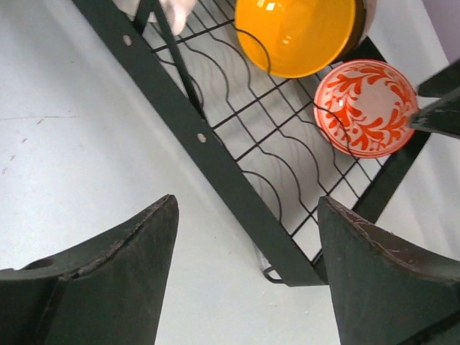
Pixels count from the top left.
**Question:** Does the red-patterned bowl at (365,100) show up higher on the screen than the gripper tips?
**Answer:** yes

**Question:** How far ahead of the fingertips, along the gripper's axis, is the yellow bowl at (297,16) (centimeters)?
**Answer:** 26.5

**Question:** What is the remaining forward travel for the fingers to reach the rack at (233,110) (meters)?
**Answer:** 0.164

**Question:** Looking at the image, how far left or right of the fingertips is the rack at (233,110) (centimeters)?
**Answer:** left: 1.4

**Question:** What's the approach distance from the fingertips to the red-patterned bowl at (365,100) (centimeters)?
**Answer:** 21.0

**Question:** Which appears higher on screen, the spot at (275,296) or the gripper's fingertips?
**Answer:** the gripper's fingertips

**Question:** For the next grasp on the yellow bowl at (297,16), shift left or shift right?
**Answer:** right

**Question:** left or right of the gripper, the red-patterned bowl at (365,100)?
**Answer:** right

